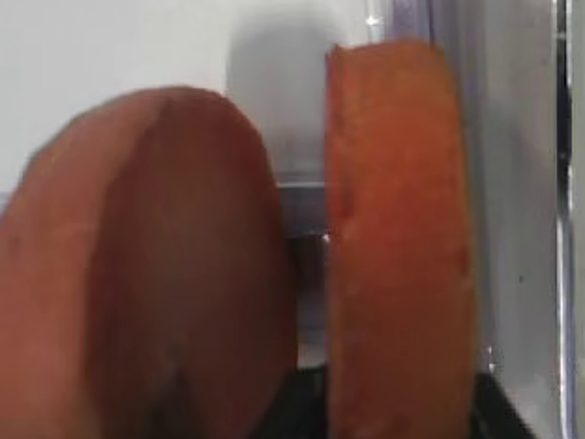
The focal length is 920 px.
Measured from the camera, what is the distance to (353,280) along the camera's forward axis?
95mm

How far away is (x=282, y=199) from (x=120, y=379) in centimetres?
8.1

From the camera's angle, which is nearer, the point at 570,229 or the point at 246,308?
the point at 246,308

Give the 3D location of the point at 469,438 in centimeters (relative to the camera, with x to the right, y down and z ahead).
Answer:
(1.9, 2.3, 9.5)

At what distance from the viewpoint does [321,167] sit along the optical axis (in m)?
0.186

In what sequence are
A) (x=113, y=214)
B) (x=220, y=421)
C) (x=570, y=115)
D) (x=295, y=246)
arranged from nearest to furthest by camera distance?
1. (x=113, y=214)
2. (x=220, y=421)
3. (x=570, y=115)
4. (x=295, y=246)

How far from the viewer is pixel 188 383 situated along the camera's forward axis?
12.6cm

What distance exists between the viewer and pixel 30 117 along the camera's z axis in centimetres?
19.6

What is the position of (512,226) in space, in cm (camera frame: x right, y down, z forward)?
(4.5, 0.1, 18.3)

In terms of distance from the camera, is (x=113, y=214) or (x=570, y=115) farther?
(x=570, y=115)

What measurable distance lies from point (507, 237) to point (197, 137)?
0.076m

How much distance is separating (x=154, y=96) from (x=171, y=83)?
0.054m

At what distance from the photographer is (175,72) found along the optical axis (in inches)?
7.34

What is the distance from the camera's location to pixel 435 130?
4.03 inches

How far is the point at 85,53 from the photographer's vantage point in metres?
0.189

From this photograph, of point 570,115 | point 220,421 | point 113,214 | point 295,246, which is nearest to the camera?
point 113,214

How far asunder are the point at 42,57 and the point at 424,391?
0.127 meters

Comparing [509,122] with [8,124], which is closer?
[509,122]

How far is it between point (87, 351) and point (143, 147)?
0.030m

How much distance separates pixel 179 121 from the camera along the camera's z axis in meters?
0.132

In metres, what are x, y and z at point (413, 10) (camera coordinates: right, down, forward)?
(0.023, -0.040, 0.172)

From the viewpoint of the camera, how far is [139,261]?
116 millimetres
